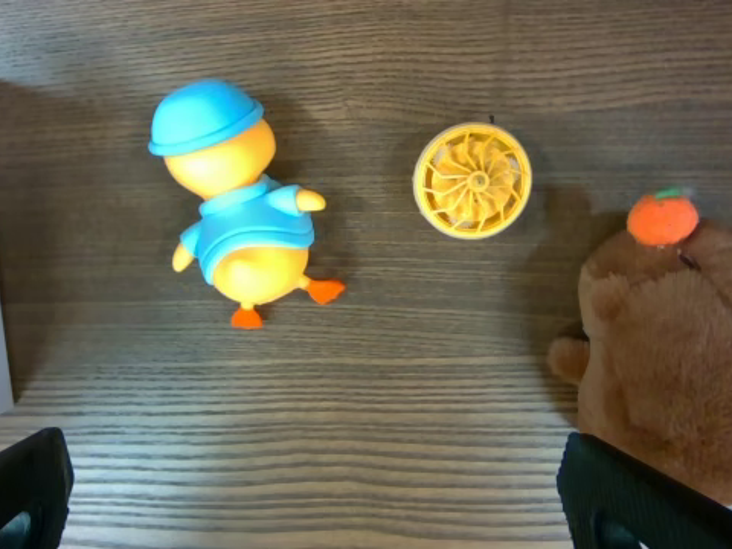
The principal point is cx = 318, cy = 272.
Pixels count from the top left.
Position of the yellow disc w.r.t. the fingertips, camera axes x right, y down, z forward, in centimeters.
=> (6.9, -7.8, 12.4)
